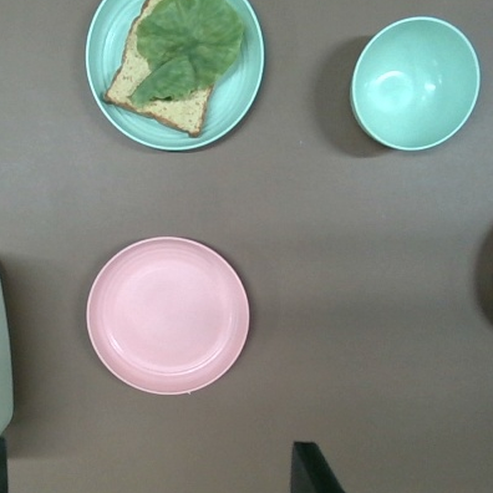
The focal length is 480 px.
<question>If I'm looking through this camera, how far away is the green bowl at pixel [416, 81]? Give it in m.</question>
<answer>0.542 metres</answer>
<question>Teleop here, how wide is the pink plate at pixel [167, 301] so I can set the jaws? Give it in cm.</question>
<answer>19.9 centimetres</answer>
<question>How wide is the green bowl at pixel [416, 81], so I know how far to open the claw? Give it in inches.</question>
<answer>5.2 inches</answer>
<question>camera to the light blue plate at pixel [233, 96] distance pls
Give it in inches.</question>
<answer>21.8 inches</answer>
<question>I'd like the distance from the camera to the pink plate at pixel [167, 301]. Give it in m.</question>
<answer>0.607 metres</answer>
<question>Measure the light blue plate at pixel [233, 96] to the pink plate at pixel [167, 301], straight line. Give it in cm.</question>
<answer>25.6 centimetres</answer>
